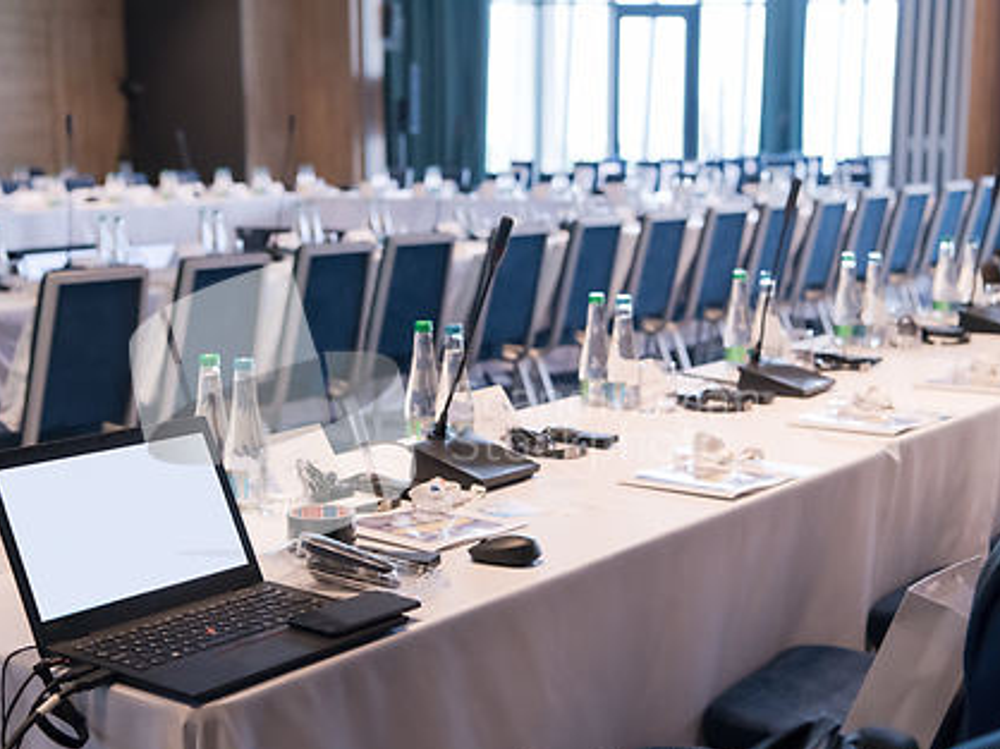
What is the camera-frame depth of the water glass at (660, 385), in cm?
262.1
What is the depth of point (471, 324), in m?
1.945
